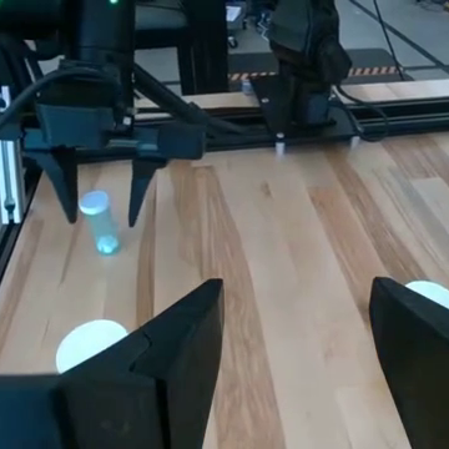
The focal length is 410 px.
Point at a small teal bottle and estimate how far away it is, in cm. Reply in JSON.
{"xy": [94, 205], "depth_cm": 36.7}
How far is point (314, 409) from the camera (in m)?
0.291
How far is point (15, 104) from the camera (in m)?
0.307
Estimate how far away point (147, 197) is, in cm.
47.2
